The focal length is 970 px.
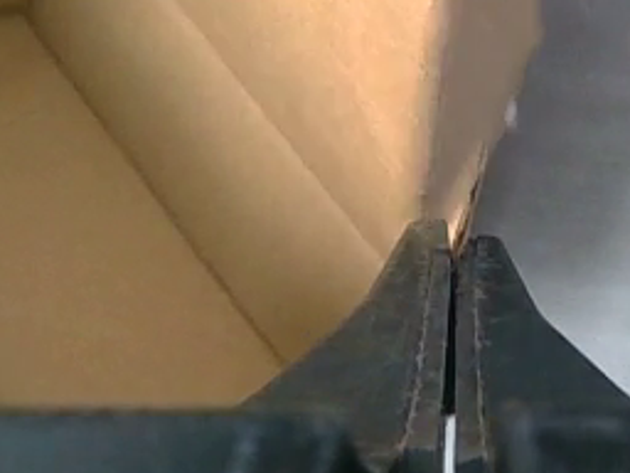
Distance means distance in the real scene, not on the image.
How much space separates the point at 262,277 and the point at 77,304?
42 millimetres

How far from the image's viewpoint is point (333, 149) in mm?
198

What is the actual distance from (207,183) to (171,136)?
1.7 centimetres

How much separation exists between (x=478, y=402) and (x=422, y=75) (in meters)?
0.092

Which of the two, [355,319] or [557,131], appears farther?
[557,131]

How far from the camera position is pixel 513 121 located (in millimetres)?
204

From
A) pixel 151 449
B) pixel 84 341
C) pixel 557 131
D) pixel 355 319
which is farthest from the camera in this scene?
pixel 84 341

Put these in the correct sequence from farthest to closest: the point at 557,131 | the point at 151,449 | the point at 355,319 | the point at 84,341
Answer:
the point at 84,341, the point at 557,131, the point at 355,319, the point at 151,449

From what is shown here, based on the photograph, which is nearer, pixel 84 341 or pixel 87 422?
pixel 87 422

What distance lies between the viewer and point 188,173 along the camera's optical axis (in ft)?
0.797

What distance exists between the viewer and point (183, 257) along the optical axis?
247 millimetres

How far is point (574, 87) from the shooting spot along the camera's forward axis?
192 millimetres

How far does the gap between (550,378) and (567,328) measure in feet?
0.411

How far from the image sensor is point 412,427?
0.256 feet

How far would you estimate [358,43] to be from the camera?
0.577 feet

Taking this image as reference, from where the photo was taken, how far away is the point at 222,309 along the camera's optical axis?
9.47 inches

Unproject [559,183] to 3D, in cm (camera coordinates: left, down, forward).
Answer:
(-5.2, -1.1, 20.1)

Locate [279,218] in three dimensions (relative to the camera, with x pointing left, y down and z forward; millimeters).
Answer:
(8, -4, 222)

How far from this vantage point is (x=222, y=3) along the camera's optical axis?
0.212 metres

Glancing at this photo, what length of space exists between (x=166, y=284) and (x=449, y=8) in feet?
0.394

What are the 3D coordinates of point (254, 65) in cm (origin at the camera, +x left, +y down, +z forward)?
(1.3, -3.7, 21.0)
